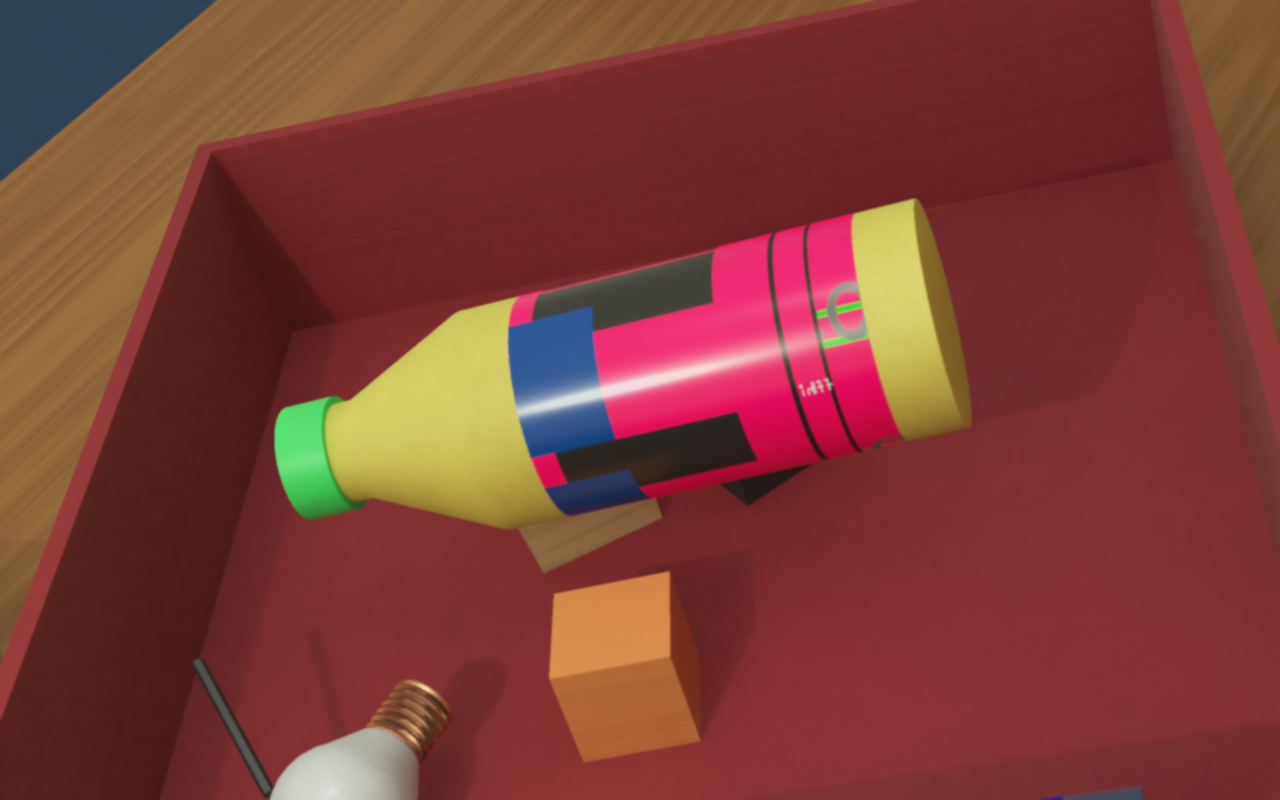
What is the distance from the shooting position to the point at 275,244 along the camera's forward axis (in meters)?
0.719

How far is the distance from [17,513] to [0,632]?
57 mm

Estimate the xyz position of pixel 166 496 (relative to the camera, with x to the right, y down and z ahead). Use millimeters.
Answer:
(-131, 27, 619)

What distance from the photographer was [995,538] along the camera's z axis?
0.574m

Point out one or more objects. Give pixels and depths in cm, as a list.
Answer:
- bulb [373,752]: 53.0 cm

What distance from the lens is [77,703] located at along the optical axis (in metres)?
0.546

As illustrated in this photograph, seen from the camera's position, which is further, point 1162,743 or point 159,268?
point 159,268

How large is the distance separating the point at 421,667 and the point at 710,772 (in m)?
0.096

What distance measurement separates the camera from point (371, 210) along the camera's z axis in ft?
2.326

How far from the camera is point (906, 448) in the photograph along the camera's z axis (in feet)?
2.004

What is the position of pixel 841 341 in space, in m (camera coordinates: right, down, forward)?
(0.047, -0.014, 0.517)

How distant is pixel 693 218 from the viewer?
2.312ft

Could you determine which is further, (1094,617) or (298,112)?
(298,112)

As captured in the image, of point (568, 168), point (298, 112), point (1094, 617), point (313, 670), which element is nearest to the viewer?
point (1094, 617)

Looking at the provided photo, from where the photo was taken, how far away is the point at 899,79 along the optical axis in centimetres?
67.0

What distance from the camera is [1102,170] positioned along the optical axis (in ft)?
2.252

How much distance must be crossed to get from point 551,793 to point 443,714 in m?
0.033

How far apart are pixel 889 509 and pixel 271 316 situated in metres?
0.234
